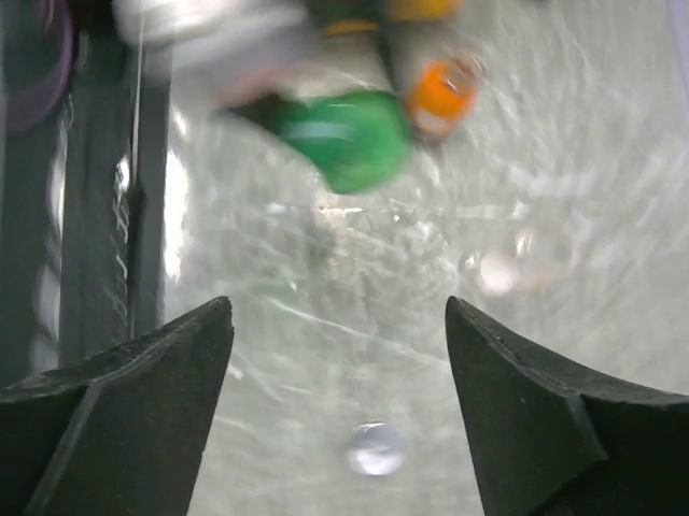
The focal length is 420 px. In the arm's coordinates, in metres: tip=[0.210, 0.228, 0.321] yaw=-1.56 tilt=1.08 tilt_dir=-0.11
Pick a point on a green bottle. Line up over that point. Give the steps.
Green bottle: pixel (355, 134)
Spot straight below the gripper: (289, 327)
Error right in the image ≈ 0.013 m
Error up in the image ≈ 0.080 m
Image right, in the arm's axes = (cos(yaw), sin(yaw)) = (cos(-1.56), sin(-1.56)) = (0.011, -1.000)
Image up, in the arm's axes = (-sin(yaw), cos(yaw)) = (1.000, 0.011)
Move = error right × image right + error up × image up = 0.013 × (0.011, -1.000) + 0.080 × (1.000, 0.011) = (0.080, -0.012) m
Target = tip + move = (0.210, 0.228) + (0.080, -0.012) = (0.290, 0.216) m
Distance to move = √(0.080² + (-0.012)²) = 0.081 m
Already lined up (within 0.02 m)? 0.081 ≥ 0.02, so no
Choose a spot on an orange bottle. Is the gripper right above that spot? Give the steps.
Orange bottle: pixel (441, 99)
Spot straight below the gripper: (289, 327)
Error right in the image ≈ 0.147 m
Error up in the image ≈ 0.234 m
Image right, in the arm's axes = (cos(yaw), sin(yaw)) = (cos(-1.56), sin(-1.56)) = (0.011, -1.000)
Image up, in the arm's axes = (-sin(yaw), cos(yaw)) = (1.000, 0.011)
Move = error right × image right + error up × image up = 0.147 × (0.011, -1.000) + 0.234 × (1.000, 0.011) = (0.236, -0.144) m
Target = tip + move = (0.210, 0.228) + (0.236, -0.144) = (0.446, 0.084) m
Distance to move = √(0.236² + (-0.144)²) = 0.276 m
Lined up (within 0.02 m)? 0.276 ≥ 0.02, so no
